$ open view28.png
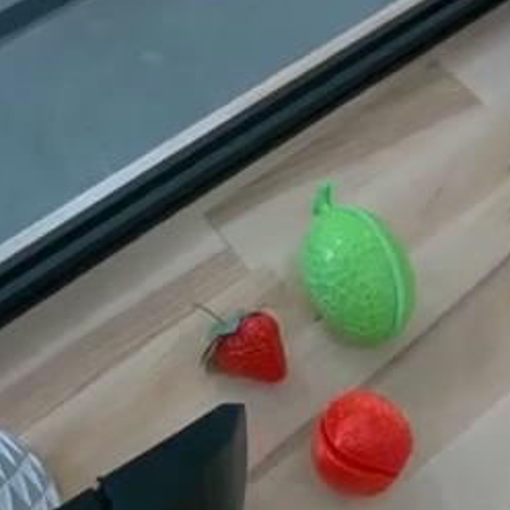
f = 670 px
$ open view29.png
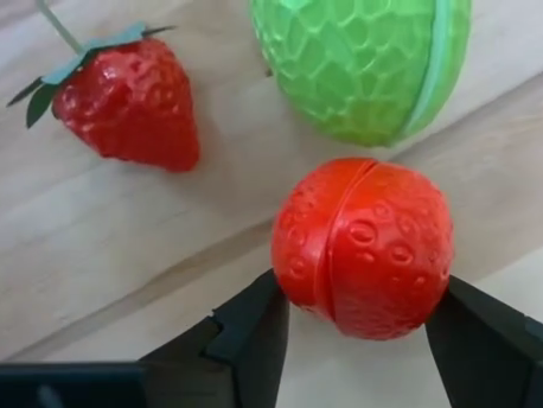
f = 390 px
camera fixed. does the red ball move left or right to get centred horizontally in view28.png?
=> Left
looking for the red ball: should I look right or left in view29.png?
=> Right
